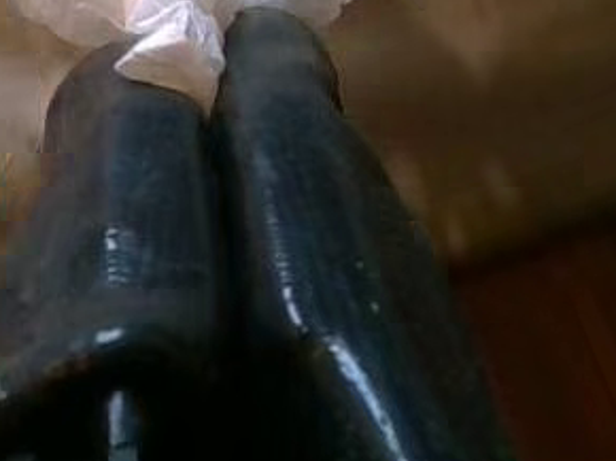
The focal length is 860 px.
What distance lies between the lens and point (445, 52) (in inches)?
7.80

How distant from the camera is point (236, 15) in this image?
8.9cm

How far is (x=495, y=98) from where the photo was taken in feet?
0.700

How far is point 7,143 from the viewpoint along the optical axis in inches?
6.93

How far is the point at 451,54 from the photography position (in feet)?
0.653

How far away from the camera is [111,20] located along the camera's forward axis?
0.091m
